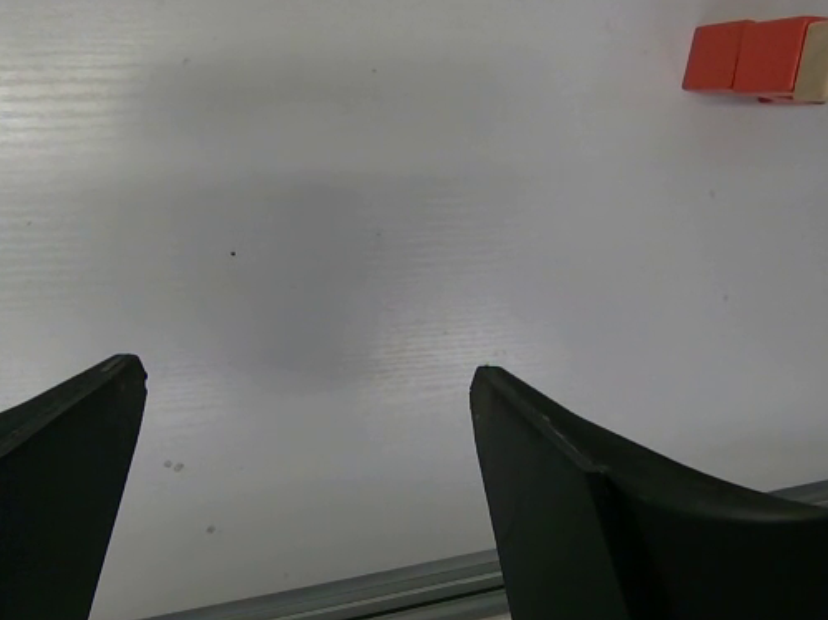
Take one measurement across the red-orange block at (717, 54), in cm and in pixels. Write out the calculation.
Actual size ≈ 2.3 cm
Edges: (690, 49), (737, 59)
Size in pixels = √((737 − 690)² + (59 − 49)²) = 48 px
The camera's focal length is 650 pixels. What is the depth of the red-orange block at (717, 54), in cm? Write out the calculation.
Distance = focal length × actual size / size in pixels = 650 × 2.3 / 48 = 31.1 cm
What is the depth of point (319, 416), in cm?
31.5
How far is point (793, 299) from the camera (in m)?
0.375
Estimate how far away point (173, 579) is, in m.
0.319
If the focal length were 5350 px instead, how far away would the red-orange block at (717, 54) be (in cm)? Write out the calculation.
Distance = focal length × actual size / size in pixels = 5350 × 2.3 / 48 = 256.4 cm
